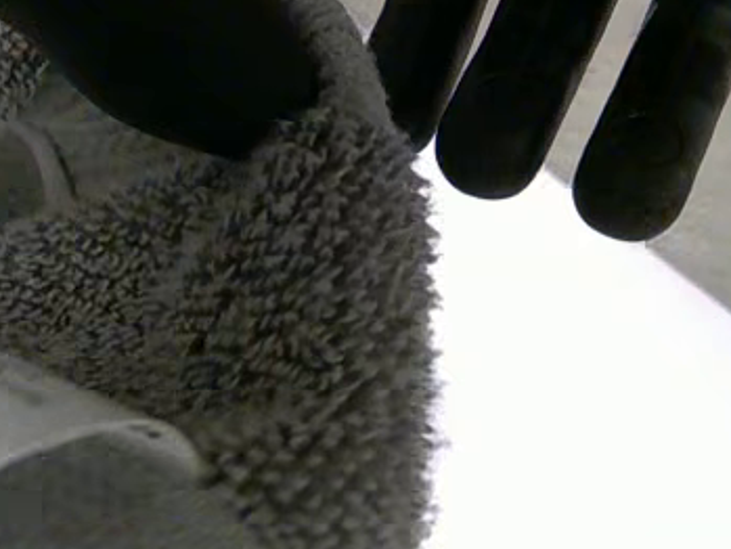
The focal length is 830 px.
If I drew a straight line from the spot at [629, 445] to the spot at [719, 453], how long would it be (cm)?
Approximately 6.2 centimetres.
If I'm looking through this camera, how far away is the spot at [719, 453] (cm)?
Somewhere near 48.4 centimetres.
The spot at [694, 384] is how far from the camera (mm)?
That's 541 millimetres.
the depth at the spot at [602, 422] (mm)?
That's 474 millimetres.
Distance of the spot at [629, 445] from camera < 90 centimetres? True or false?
True
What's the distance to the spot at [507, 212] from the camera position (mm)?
587 millimetres.
